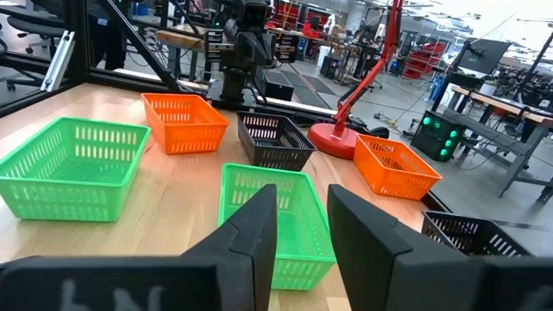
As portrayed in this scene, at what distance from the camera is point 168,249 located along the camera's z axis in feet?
0.934

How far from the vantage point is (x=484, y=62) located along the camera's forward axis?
9.315ft

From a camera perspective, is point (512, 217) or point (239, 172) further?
point (512, 217)

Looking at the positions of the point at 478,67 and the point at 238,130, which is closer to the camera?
the point at 238,130

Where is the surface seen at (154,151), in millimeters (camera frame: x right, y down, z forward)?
(-196, -7, 457)

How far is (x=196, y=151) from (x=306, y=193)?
22.0 cm

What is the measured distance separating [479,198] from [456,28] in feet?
8.672

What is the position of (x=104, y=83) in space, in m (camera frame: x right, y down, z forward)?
(-0.417, -0.175, 0.686)

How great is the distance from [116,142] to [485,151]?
12.917ft

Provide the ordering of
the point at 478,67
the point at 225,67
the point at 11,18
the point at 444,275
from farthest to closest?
the point at 478,67 > the point at 11,18 > the point at 225,67 > the point at 444,275

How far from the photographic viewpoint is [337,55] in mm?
4307

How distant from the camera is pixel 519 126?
290.0 centimetres

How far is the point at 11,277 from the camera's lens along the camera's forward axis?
33mm

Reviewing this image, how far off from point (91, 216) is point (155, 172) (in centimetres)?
11.9

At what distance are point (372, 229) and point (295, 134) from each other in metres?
0.483

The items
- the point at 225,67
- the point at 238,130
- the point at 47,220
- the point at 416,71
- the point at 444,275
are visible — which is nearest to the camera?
the point at 444,275

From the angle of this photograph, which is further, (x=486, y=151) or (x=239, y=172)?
(x=486, y=151)

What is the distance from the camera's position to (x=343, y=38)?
418.1cm

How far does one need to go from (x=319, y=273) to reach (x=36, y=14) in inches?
95.23

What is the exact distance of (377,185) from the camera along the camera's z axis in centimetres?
49.1

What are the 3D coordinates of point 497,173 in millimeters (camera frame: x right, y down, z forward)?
(2442, 195, 3097)

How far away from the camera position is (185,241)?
29.9 cm

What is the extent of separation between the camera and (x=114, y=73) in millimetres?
708
